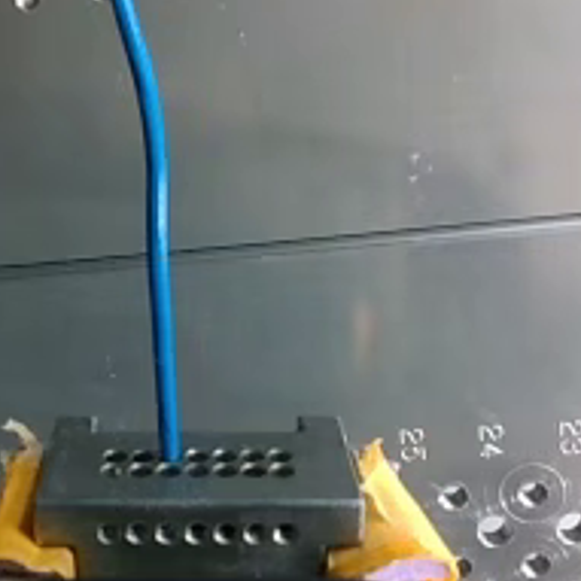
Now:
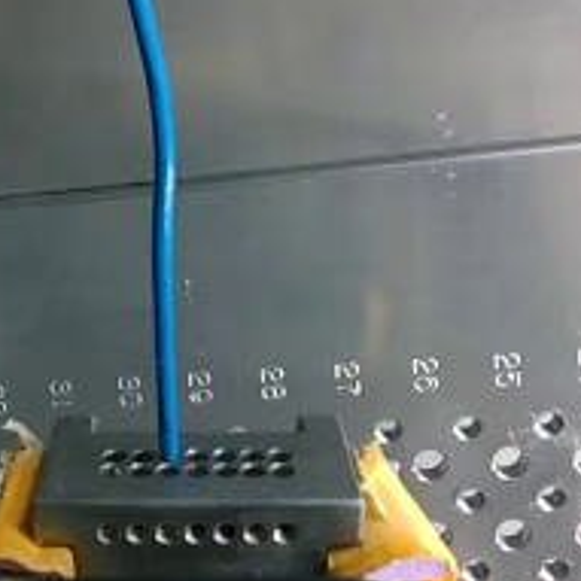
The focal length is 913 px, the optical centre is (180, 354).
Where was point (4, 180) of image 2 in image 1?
out of view
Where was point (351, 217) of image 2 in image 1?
[263, 299]
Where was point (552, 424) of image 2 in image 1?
[457, 496]
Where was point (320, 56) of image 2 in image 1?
[232, 147]
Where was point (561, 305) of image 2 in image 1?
[462, 384]
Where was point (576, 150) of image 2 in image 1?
[472, 239]
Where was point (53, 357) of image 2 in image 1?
out of view
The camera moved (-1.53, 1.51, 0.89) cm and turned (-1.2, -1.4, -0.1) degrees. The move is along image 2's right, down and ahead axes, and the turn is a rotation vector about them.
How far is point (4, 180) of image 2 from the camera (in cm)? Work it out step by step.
In image 1: out of view, so can't triangulate
Estimated depth: about 24.9 cm
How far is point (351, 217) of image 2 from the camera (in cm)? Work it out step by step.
In image 1: (263, 299)
Lens distortion: small
Without the rotation = (263, 299) rotated by (1.2, 1.4, 0.1) degrees = (286, 280)
Parallax in x = 286 - 351 = -65 px
Pixels from centre = 286 - 180 = 106 px
Depth = (focal length * move right - pixels from centre * move ahead) / parallax = (913 * (-1.53) - 106 * 0.89) / (-65) = (-1396.89 - 94.34) / (-65) = -1491.23 / (-65) = 22.9 cm
